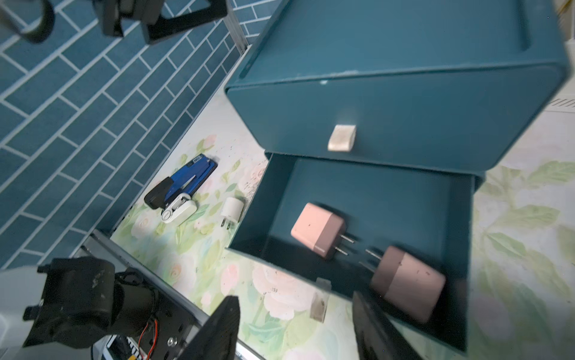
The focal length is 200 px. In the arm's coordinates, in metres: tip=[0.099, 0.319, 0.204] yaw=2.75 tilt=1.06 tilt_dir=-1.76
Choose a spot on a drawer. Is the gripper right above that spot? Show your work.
Drawer: pixel (404, 208)
Going straight down, the gripper lands at: (343, 315)
Error right in the image ~ 0.086 m
Error up in the image ~ 0.088 m
Image right, in the arm's axes = (cos(yaw), sin(yaw)) = (cos(2.75), sin(2.75)) = (-0.924, 0.382)
Image up, in the arm's axes = (-sin(yaw), cos(yaw)) = (-0.382, -0.924)
Move = error right * image right + error up * image up = 0.086 * (-0.924, 0.382) + 0.088 * (-0.382, -0.924) = (-0.113, -0.048) m
New position = tip + move = (0.099, 0.319) + (-0.113, -0.048) = (-0.014, 0.271) m
Distance to move = sqrt((-0.113)**2 + (-0.048)**2) = 0.123 m
Lined up (within 0.02 m)? 0.123 >= 0.02, so no
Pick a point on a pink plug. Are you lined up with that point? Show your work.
Pink plug: pixel (318, 229)
Going straight down, the gripper lands at: (343, 315)
Error right in the image ~ -0.003 m
Error up in the image ~ 0.067 m
Image right, in the arm's axes = (cos(yaw), sin(yaw)) = (cos(2.75), sin(2.75)) = (-0.924, 0.382)
Image up, in the arm's axes = (-sin(yaw), cos(yaw)) = (-0.382, -0.924)
Move = error right * image right + error up * image up = -0.003 * (-0.924, 0.382) + 0.067 * (-0.382, -0.924) = (-0.023, -0.063) m
New position = tip + move = (0.099, 0.319) + (-0.023, -0.063) = (0.076, 0.256) m
Distance to move = sqrt((-0.023)**2 + (-0.063)**2) = 0.067 m
Lined up (within 0.02 m)? 0.067 >= 0.02, so no
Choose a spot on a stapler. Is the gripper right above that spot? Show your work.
Stapler: pixel (170, 194)
Going straight down, the gripper lands at: (343, 315)
Error right in the image ~ -0.323 m
Error up in the image ~ 0.202 m
Image right, in the arm's axes = (cos(yaw), sin(yaw)) = (cos(2.75), sin(2.75)) = (-0.924, 0.382)
Image up, in the arm's axes = (-sin(yaw), cos(yaw)) = (-0.382, -0.924)
Move = error right * image right + error up * image up = -0.323 * (-0.924, 0.382) + 0.202 * (-0.382, -0.924) = (0.221, -0.310) m
New position = tip + move = (0.099, 0.319) + (0.221, -0.310) = (0.320, 0.009) m
Distance to move = sqrt(0.221**2 + (-0.310)**2) = 0.381 m
Lined up (within 0.02 m)? 0.381 >= 0.02, so no
